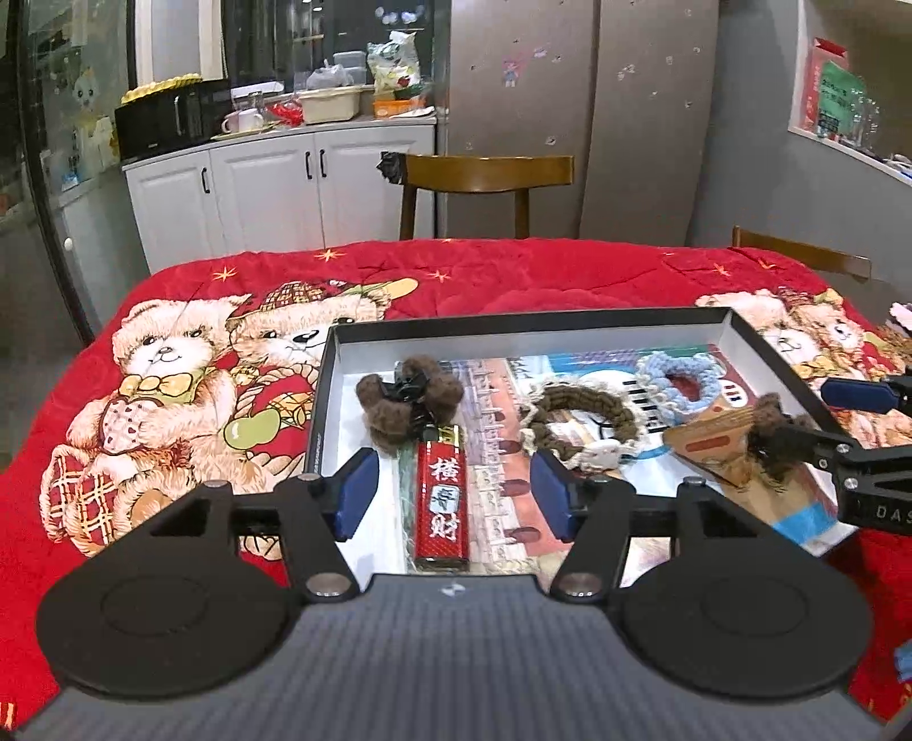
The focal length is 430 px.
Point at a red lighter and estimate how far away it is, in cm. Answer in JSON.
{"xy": [442, 518], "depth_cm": 18.4}
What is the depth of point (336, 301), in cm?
36.7
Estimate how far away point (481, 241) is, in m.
0.47
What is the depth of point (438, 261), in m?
0.44
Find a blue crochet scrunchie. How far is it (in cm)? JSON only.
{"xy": [654, 369], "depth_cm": 26.1}
